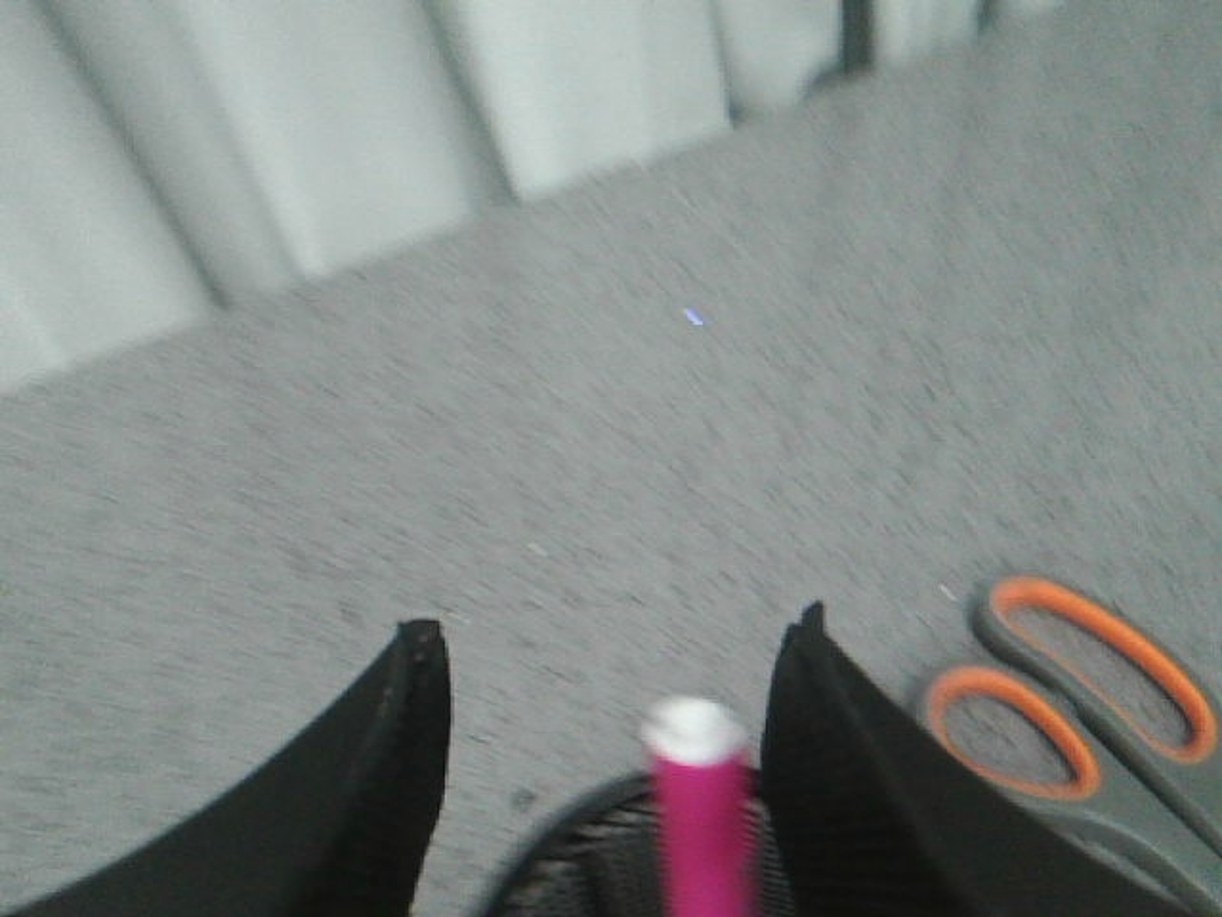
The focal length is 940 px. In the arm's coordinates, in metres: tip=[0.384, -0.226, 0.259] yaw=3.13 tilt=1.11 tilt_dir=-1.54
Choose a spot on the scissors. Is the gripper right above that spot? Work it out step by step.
Scissors: pixel (1138, 793)
Going straight down, the gripper lands at: (632, 875)
Error right in the picture: about 0.126 m
Error up in the picture: about 0.040 m
Picture right, in the arm's axes = (cos(yaw), sin(yaw)) = (cos(3.13), sin(3.13)) = (-1.000, 0.012)
Picture up, in the arm's axes = (-sin(yaw), cos(yaw)) = (-0.012, -1.000)
Move = error right * picture right + error up * picture up = 0.126 * (-1.000, 0.012) + 0.040 * (-0.012, -1.000) = (-0.126, -0.038) m
Goal = tip + move = (0.384, -0.226) + (-0.126, -0.038) = (0.258, -0.264) m
Distance to move = sqrt((-0.126)^2 + (-0.038)^2) = 0.132 m
Lined up (within 0.02 m)? 0.132 >= 0.02, so no
